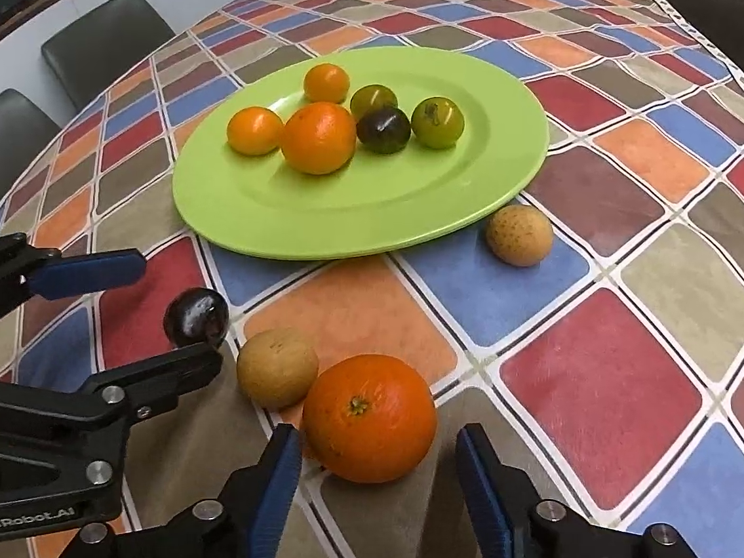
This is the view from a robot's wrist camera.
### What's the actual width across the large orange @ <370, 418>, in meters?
Roughly 0.04 meters

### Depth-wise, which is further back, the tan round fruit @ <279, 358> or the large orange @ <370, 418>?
The tan round fruit

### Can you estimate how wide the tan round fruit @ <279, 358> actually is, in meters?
Roughly 0.03 meters

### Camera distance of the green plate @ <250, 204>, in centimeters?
Roughly 19 centimeters

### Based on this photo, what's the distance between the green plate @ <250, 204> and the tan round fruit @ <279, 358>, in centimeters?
Roughly 10 centimeters

